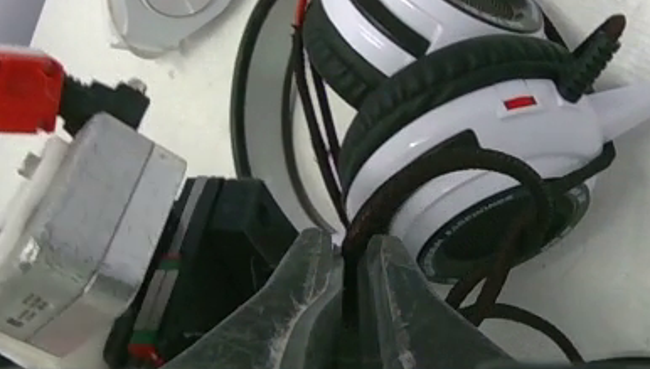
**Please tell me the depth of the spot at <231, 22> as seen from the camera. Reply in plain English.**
Along the camera's viewing axis, the spot at <231, 22> is 46.6 cm out.

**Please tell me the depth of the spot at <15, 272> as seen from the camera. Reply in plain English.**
Along the camera's viewing axis, the spot at <15, 272> is 15.8 cm out.

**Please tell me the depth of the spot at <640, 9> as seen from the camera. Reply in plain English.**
Along the camera's viewing axis, the spot at <640, 9> is 28.2 cm out.

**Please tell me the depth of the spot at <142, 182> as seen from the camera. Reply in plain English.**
Along the camera's viewing axis, the spot at <142, 182> is 16.7 cm out.

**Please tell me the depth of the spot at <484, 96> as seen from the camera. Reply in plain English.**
Along the camera's viewing axis, the spot at <484, 96> is 22.8 cm out.

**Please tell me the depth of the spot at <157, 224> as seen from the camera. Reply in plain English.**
Along the camera's viewing axis, the spot at <157, 224> is 17.0 cm out.

